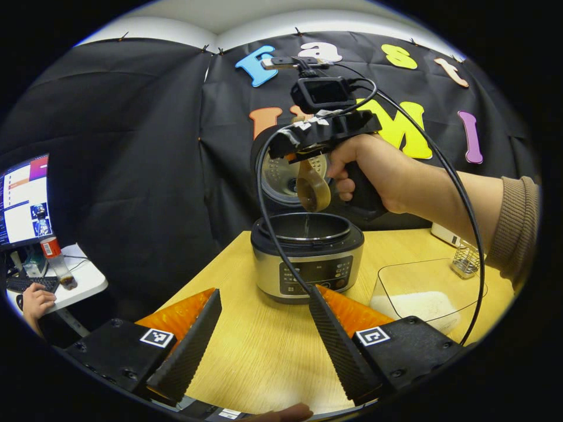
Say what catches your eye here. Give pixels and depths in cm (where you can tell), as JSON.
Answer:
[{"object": "wire chopstick holder", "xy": [463, 261]}, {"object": "wooden table", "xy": [246, 351], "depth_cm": 19.3}, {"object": "rice cooker", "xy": [308, 258], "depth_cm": 27.9}, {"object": "wooden spoon", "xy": [313, 188]}, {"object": "monitor", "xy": [17, 202]}]

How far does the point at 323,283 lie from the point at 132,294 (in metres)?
0.829

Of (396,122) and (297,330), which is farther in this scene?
(396,122)

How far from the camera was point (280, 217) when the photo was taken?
0.432 m

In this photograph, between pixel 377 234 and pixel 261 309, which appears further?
pixel 377 234

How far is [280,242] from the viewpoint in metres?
0.309

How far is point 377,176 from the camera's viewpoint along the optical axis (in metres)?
0.163

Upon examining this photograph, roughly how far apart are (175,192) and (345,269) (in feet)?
2.409

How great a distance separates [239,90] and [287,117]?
334mm

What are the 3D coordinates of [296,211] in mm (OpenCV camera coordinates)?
(37, 3, 458)

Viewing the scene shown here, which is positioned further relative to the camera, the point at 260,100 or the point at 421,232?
the point at 260,100

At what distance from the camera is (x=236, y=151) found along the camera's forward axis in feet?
2.501

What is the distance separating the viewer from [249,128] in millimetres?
745

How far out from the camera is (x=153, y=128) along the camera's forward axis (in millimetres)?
585

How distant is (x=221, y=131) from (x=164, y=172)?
33.2 cm

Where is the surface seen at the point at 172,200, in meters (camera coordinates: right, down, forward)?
(-0.466, -0.052, 0.703)

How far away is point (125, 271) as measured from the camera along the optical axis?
21.29 inches

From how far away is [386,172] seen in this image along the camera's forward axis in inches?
6.04
